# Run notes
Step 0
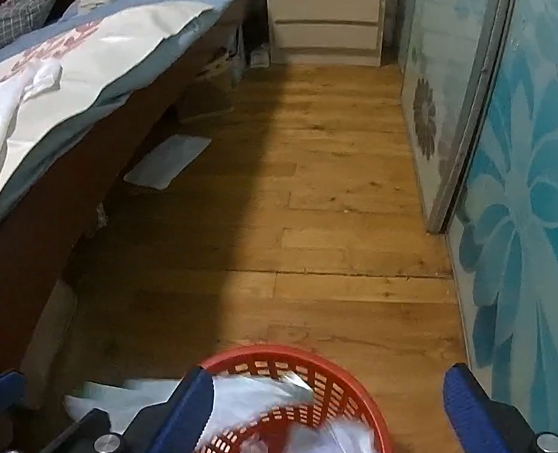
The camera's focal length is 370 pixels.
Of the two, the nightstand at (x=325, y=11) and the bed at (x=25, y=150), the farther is the nightstand.
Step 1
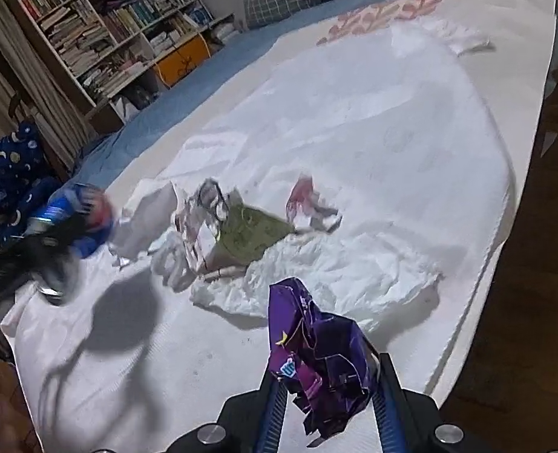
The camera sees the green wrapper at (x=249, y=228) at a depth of 25.0 cm.
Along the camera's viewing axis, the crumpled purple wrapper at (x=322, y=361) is 10.0 cm out.
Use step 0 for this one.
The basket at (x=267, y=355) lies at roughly 40.7 cm from the camera.
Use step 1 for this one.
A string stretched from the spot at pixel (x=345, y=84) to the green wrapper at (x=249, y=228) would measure 34.9 cm.
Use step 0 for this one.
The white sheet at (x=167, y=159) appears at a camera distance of 111.3 cm.
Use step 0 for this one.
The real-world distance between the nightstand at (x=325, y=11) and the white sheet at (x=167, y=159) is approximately 89.4 cm.
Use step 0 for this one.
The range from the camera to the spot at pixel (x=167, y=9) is 77.5 cm.
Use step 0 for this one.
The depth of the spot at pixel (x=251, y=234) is 87.1 cm.
